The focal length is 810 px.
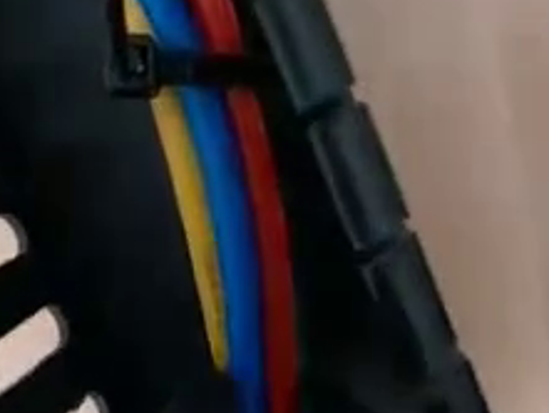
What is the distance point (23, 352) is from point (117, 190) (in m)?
0.03

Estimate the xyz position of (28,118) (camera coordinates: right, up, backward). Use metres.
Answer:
(-0.037, 0.013, -0.118)

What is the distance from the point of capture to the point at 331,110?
0.305 feet

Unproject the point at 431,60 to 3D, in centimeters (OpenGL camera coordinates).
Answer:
(2.2, 2.0, -11.9)

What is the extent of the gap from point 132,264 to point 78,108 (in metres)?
0.02

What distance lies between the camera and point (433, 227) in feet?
0.40

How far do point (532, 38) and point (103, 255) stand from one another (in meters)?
0.07

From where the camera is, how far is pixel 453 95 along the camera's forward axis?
120 mm

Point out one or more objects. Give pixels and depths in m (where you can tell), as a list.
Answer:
- thin dark ziptie (175,68): 0.091 m
- cables (207,197)

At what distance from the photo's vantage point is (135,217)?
11.8 cm

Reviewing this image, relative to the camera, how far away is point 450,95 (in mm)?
120

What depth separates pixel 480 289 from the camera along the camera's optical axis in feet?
0.40

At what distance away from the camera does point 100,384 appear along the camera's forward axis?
0.396 ft

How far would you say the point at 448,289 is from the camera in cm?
12.3

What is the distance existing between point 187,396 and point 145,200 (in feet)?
0.11
